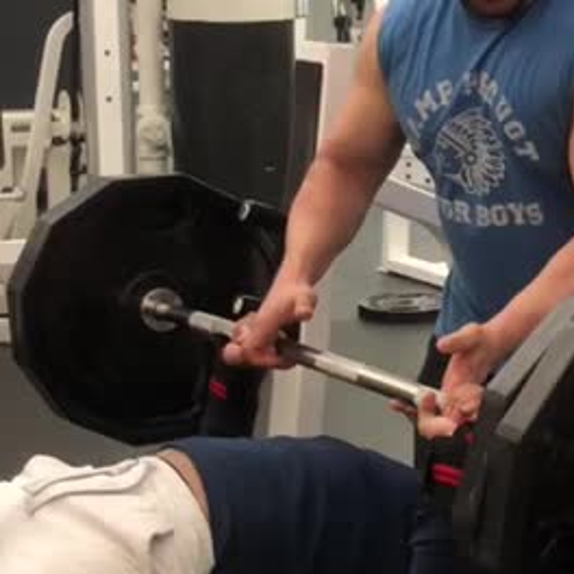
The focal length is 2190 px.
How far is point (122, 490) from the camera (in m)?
2.945
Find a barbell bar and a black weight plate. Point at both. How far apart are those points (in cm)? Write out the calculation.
Barbell bar: pixel (292, 351), depth ≈ 379.1 cm
Black weight plate: pixel (507, 392), depth ≈ 263.8 cm
Difference in the image plane ≈ 38.0 cm
Depth difference = 379.1 − 263.8 = 115.3 cm
Total distance = √(difference in the image plane² + depth difference²) = √(38.0² + 115.3²) = 121.4 cm
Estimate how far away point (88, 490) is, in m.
2.905
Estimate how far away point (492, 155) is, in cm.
366.9
